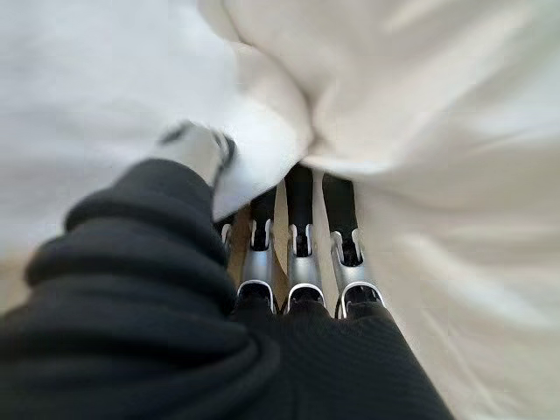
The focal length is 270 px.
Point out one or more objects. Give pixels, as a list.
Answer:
- duvet (419, 131)

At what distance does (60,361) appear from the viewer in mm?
43
